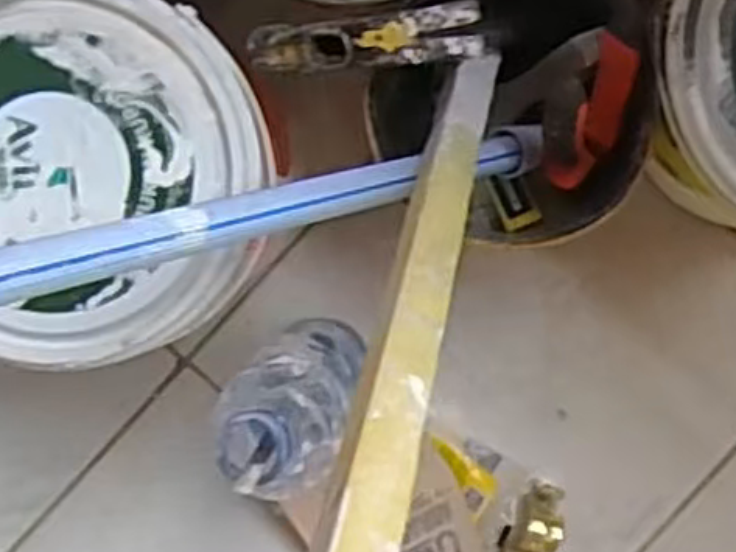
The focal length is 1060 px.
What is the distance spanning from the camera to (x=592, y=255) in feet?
2.204

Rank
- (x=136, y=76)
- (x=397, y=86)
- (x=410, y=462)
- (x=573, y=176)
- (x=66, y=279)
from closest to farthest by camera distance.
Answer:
(x=410, y=462) → (x=66, y=279) → (x=136, y=76) → (x=573, y=176) → (x=397, y=86)

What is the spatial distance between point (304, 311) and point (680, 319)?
0.245m

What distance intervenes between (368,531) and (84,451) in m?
0.473

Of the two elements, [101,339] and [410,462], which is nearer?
[410,462]

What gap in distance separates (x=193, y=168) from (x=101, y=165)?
0.135 feet

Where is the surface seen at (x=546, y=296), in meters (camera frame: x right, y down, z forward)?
(0.115, 0.013, 0.676)

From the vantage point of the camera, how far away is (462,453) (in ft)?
2.197

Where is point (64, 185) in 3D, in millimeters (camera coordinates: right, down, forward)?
(-137, -42, 497)

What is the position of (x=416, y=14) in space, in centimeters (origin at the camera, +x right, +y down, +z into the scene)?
(2.1, -11.3, 45.0)

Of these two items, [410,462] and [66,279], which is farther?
[66,279]

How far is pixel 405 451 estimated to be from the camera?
1.036 feet

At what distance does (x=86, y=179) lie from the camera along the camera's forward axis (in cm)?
49.5

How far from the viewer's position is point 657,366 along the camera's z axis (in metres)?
0.683

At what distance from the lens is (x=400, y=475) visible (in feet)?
1.012

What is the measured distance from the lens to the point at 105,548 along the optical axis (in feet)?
2.366

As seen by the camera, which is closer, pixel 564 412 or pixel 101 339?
pixel 101 339

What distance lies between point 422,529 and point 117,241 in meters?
0.351

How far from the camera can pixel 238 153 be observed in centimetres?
49.3

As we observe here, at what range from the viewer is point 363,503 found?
29.6 cm

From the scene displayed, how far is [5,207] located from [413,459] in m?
0.271

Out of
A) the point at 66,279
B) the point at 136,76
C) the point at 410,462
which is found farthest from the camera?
the point at 136,76

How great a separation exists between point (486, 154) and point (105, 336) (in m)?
0.212
